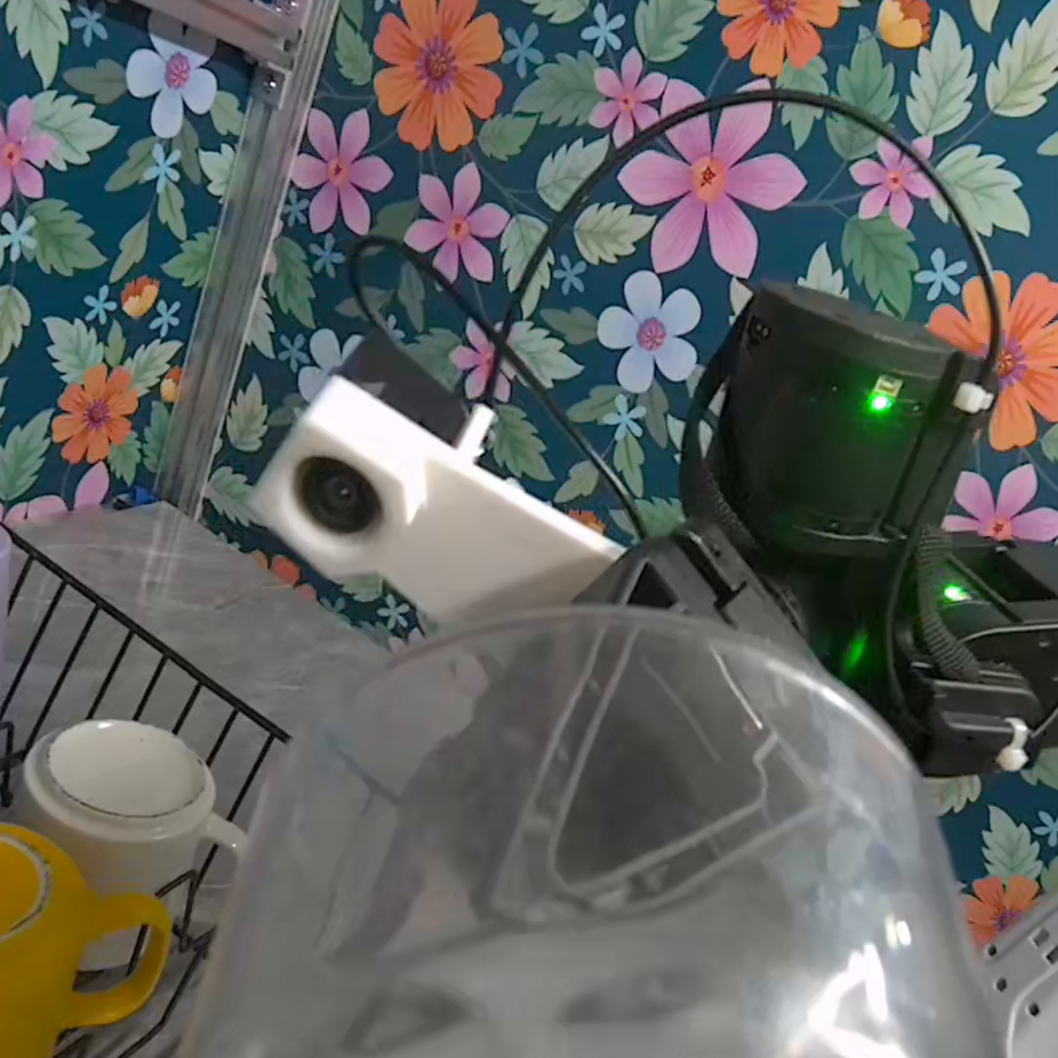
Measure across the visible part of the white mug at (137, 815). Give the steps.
Physical size ≈ 8.5 cm
Endpoints: (50, 738), (193, 866)
Size in the image = √((193 - 50)² + (866 - 738)²) = 192 px
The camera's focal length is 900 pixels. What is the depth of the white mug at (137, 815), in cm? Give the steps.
Distance from the camera = focal length · physical size / size in the image = 900 · 8.5 / 192 = 39.8 cm
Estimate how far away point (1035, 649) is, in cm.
28.6
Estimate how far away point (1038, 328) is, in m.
0.656
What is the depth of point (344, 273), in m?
0.818
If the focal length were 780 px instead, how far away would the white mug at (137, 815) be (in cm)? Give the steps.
Distance from the camera = focal length · physical size / size in the image = 780 · 8.5 / 192 = 34.5 cm
